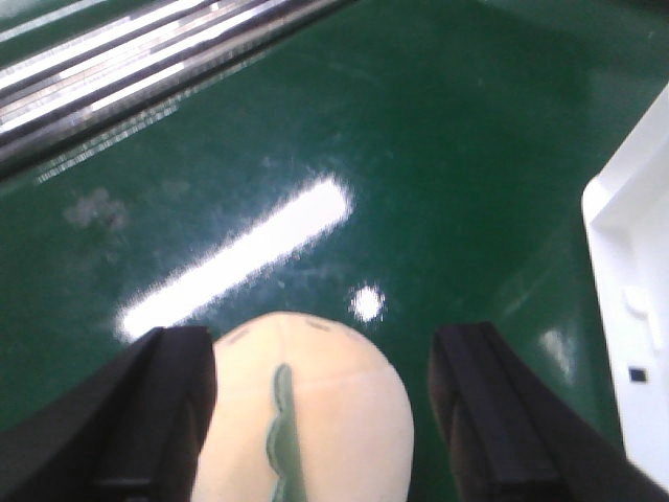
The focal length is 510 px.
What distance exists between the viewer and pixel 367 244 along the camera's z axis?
261 millimetres

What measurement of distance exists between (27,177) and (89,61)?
0.308 ft

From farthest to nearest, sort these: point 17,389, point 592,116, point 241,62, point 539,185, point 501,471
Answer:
point 241,62 > point 592,116 > point 539,185 > point 17,389 > point 501,471

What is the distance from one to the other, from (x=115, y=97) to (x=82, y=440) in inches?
11.56

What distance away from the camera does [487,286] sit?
0.809 ft

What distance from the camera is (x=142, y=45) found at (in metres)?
0.346

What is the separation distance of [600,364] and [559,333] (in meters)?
0.020

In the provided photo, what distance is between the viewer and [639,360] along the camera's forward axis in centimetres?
21.8

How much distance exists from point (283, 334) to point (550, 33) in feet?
0.918

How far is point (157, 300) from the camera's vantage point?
24.9 centimetres

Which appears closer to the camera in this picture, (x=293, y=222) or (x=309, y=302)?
(x=309, y=302)

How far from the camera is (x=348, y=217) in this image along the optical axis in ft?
0.884

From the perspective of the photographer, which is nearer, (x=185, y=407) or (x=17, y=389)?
(x=185, y=407)

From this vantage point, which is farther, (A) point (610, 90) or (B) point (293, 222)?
(A) point (610, 90)

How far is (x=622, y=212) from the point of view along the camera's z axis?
238 millimetres

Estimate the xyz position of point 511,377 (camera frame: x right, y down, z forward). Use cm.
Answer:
(3.3, 2.5, 8.9)

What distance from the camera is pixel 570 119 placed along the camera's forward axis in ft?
0.979

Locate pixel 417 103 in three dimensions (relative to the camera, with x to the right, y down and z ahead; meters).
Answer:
(0.059, -0.076, 0.310)

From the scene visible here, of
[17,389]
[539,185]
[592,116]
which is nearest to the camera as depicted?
[17,389]

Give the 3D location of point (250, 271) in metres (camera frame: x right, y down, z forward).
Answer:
(-0.035, 0.021, 0.256)

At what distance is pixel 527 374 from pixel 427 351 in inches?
5.74

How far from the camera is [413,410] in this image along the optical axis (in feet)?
0.716

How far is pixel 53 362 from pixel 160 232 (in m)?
0.077
